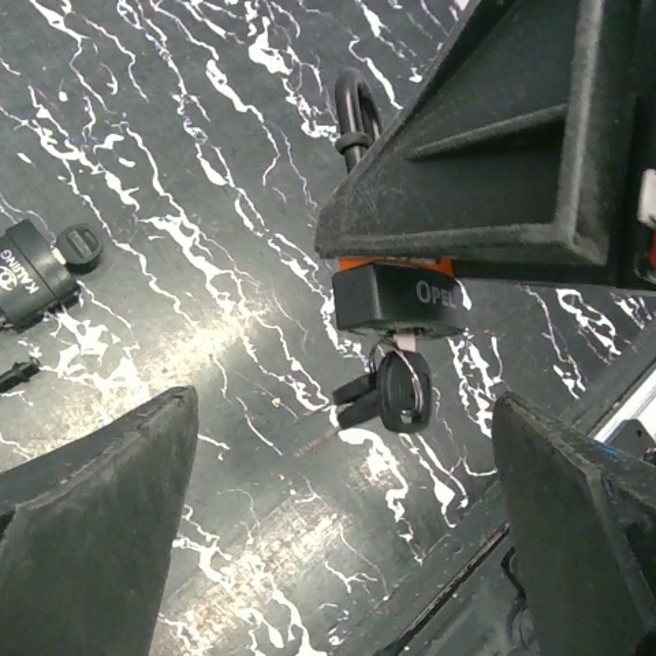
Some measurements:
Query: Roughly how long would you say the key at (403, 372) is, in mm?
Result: Roughly 23 mm.
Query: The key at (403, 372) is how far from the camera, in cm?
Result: Roughly 16.5 cm.
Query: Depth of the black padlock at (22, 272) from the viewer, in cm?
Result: Roughly 37.5 cm.
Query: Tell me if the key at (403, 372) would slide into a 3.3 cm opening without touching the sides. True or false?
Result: True.
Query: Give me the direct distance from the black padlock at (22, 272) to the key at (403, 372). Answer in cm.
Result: Roughly 31.1 cm.
